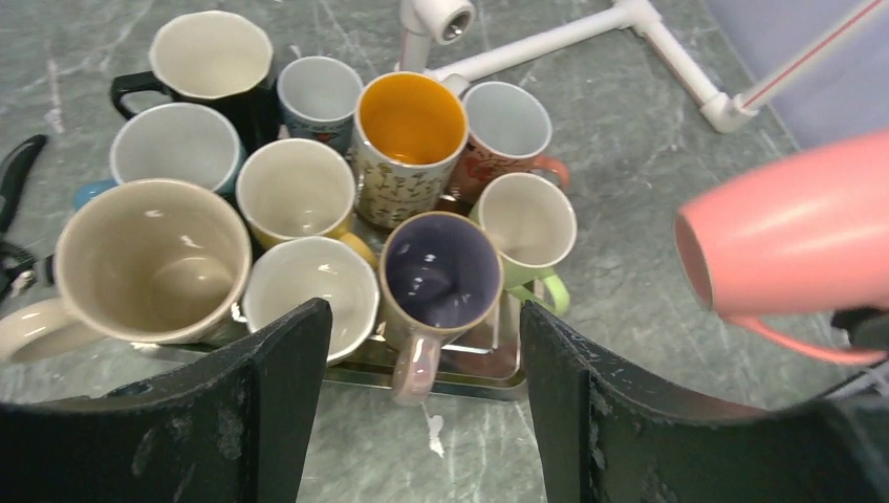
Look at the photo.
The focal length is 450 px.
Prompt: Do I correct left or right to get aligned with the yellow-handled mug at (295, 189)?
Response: Left.

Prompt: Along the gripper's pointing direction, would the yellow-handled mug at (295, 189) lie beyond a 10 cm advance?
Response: Yes.

